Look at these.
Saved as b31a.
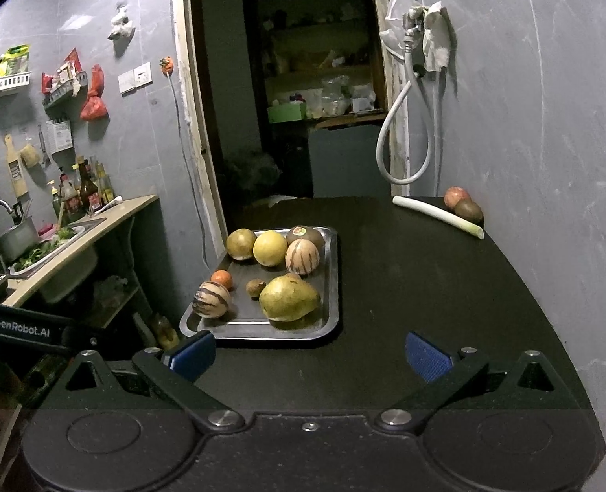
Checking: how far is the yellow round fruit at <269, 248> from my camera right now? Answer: 18.3 in.
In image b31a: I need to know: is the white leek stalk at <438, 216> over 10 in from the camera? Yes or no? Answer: Yes.
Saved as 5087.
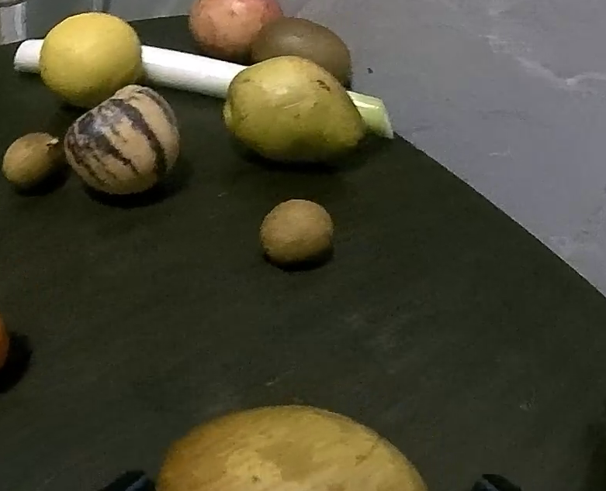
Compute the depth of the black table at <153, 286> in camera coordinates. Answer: 8.7 in.
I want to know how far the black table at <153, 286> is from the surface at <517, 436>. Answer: 5.9 in.
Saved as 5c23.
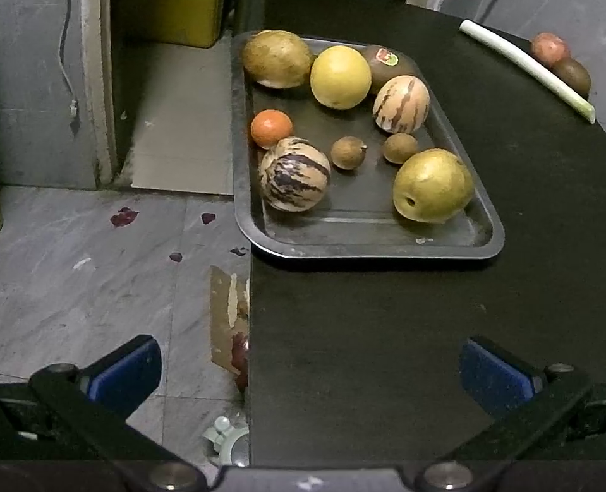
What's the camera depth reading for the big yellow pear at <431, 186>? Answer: 12.5 in.
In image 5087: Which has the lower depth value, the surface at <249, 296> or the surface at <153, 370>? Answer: The surface at <153, 370>.
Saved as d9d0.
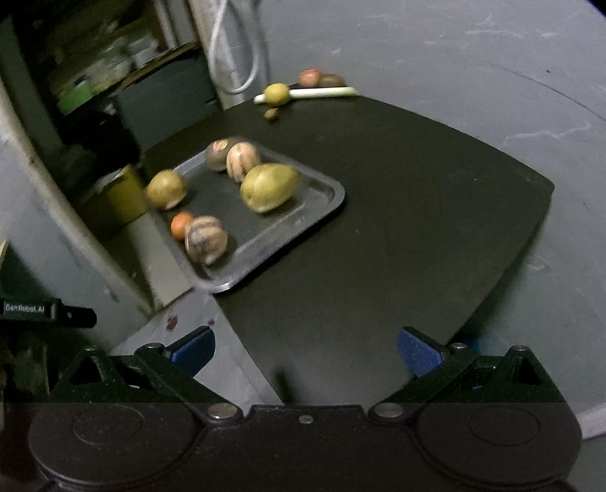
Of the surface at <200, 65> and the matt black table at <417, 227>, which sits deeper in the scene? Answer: The surface at <200, 65>.
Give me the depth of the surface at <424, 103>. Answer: 17.8 in.
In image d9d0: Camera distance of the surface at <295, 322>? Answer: 9.7 in.
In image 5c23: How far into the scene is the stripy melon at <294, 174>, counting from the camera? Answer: 11.8 in.
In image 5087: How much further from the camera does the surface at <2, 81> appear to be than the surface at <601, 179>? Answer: 2.4 in.
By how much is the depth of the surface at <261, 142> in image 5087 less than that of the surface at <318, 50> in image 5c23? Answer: 8.1 in.
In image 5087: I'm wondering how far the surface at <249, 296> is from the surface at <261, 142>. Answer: 3.5 in.
